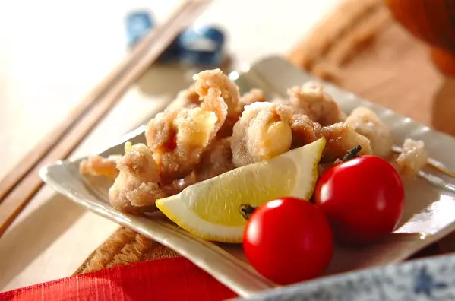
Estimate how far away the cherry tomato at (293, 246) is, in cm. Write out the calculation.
Edge pixels: (242, 240), (333, 240)
Actual size ≈ 3.0 cm
Apparent size = 333 - 242 = 91 px
Focal length ≈ 1780 px
Distance = focal length × actual size / apparent size = 1780 × 3.0 / 91 = 58.7 cm
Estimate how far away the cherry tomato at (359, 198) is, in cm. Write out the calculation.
Edge pixels: (314, 198), (404, 198)
Actual size ≈ 3.2 cm
Apparent size = 404 - 314 = 90 px
Distance = focal length × actual size / apparent size = 1780 × 3.2 / 90 = 63.3 cm
